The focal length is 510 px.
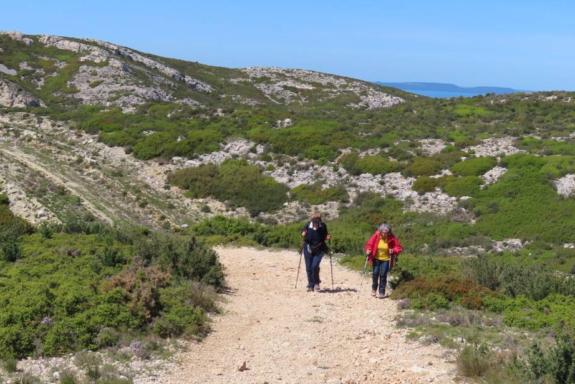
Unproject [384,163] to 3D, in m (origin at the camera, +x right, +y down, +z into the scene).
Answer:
(6.86, -2.02, 36.36)

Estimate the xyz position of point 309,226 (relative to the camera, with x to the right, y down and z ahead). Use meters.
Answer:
(0.64, 1.06, 15.35)

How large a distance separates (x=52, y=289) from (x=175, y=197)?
75.7 feet

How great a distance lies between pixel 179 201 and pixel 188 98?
45.1 meters

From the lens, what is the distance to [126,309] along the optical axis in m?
10.9

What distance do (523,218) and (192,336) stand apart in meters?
22.1

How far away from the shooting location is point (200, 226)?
87.2 ft

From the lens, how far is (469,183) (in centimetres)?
3190

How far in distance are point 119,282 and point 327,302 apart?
5.73m

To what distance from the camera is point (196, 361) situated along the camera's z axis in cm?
976

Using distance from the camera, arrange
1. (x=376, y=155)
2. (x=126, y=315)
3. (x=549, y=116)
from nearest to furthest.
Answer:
1. (x=126, y=315)
2. (x=376, y=155)
3. (x=549, y=116)

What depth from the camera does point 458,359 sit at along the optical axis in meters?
8.65

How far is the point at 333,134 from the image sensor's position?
42.9 m

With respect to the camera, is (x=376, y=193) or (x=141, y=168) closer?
(x=376, y=193)

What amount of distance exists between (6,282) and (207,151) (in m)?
30.2

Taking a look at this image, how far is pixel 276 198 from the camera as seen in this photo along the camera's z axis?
33.5m

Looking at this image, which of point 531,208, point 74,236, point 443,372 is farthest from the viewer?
point 531,208

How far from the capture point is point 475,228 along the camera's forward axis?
88.6ft

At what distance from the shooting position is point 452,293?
13.3m

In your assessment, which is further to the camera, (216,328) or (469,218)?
(469,218)

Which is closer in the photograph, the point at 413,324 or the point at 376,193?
the point at 413,324

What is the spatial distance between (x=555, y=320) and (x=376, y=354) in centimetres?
410

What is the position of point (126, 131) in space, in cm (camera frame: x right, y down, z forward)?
(-1483, -558, 4611)
